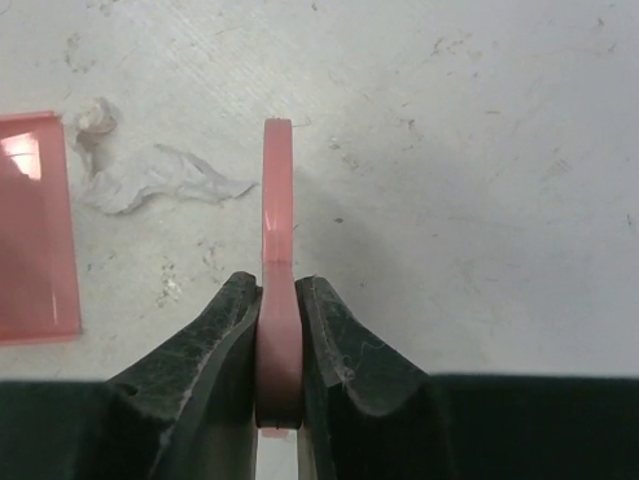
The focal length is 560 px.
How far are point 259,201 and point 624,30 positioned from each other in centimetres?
24.4

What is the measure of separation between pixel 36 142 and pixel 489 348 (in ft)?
1.033

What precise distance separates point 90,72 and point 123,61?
0.075 ft

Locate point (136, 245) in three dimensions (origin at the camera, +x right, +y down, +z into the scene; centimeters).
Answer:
(-11.7, 0.4, 35.4)

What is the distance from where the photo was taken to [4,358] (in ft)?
1.180

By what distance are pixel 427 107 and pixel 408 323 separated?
135 millimetres

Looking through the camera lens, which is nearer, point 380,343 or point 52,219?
point 380,343

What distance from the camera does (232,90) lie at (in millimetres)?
345

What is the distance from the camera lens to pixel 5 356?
0.360 metres

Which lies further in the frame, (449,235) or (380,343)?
(449,235)

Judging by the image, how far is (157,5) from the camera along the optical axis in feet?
1.116

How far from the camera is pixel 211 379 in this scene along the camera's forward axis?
76 millimetres

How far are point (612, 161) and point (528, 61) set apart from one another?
8.0cm

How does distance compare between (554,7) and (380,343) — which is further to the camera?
(554,7)

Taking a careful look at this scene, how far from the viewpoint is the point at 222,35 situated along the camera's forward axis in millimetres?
342

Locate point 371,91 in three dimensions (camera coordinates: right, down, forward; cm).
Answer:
(3.2, -9.2, 34.5)

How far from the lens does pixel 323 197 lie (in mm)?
351

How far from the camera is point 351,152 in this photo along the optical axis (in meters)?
0.349

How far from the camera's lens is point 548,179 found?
35.1cm

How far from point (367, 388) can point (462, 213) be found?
292 mm

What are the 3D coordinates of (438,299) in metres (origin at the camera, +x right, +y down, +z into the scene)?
(0.074, 0.036, 0.357)
